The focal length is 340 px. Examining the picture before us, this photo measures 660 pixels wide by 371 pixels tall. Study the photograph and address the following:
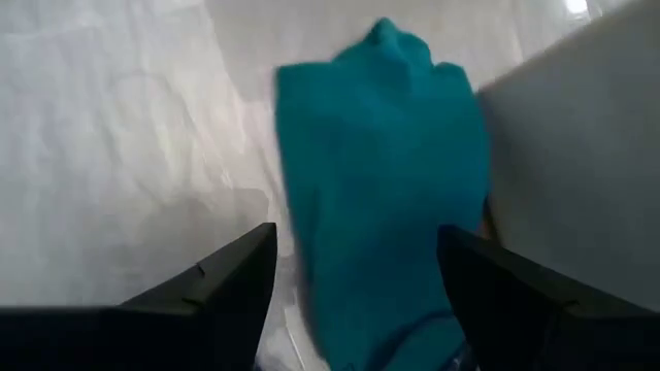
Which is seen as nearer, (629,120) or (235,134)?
(629,120)

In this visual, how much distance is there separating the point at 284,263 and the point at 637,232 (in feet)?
0.395

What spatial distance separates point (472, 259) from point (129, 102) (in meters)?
0.136

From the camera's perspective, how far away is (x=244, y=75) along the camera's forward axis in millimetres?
147

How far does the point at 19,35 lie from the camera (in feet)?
0.405

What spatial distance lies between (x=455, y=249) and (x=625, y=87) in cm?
6.5

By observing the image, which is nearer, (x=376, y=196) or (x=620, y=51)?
(x=620, y=51)

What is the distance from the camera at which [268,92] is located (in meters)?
0.149

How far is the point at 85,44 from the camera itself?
0.130 metres

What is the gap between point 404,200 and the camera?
0.137m

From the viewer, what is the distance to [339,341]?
13.2cm

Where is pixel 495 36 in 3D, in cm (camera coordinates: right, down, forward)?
(9.5, -8.6, 19.0)

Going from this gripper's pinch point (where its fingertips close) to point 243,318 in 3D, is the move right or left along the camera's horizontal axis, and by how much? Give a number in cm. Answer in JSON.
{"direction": "left", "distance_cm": 3.0}

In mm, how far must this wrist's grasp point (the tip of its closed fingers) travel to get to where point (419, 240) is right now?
39

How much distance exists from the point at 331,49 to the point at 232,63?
47 mm

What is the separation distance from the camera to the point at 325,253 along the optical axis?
0.132m

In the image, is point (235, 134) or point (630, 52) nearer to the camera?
point (630, 52)

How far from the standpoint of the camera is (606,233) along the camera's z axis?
109 millimetres

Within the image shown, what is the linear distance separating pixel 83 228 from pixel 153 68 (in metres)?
0.068

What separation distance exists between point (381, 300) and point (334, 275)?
2.2 centimetres

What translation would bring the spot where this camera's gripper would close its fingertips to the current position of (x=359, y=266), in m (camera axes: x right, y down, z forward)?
(0.001, 0.014, 0.024)

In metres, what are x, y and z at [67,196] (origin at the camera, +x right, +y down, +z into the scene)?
(-0.098, 0.004, 0.122)

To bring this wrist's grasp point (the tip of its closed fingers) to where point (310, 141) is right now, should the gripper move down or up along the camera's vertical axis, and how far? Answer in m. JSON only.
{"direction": "up", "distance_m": 0.037}

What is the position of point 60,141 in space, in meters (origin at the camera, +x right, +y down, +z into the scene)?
(-0.101, -0.017, 0.124)

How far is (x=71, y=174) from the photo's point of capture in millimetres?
124
